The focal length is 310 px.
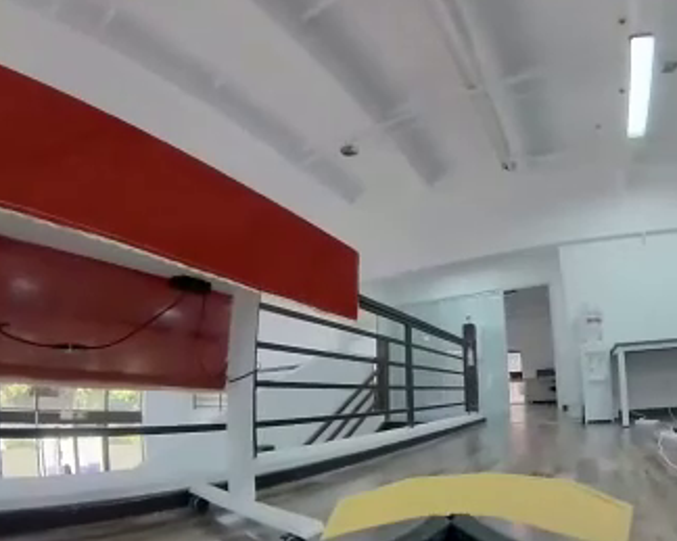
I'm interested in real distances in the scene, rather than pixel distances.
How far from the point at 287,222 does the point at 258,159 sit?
4.401 metres

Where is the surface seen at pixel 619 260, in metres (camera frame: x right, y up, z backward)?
(2.976, 0.318, -2.630)

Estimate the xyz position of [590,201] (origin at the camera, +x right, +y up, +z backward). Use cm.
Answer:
(290.7, 104.1, -312.5)

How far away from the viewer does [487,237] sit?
12.572 ft

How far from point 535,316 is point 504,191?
213.6 centimetres

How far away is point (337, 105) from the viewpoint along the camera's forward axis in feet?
12.723

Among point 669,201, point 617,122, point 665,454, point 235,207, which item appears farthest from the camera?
point 617,122

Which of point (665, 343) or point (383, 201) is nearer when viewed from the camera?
point (665, 343)

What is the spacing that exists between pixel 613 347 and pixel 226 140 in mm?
5154

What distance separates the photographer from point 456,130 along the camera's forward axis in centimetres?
389.3

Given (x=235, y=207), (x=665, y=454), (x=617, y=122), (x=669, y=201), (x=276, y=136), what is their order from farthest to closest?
(x=276, y=136), (x=617, y=122), (x=669, y=201), (x=665, y=454), (x=235, y=207)

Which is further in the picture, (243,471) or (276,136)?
(276,136)

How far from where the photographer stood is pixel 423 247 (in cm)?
442.7

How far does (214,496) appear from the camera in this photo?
0.815 meters

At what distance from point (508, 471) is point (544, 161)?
4172 millimetres

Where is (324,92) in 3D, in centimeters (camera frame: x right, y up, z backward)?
(-23.8, 203.8, -372.8)

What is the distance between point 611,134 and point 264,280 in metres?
4.585

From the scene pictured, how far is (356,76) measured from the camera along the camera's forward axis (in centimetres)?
345.7

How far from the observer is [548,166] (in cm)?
368.8

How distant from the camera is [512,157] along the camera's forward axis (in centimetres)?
388.4

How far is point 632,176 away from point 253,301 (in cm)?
439.0

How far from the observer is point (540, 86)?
9.637ft

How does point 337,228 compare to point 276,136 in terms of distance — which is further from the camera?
point 337,228
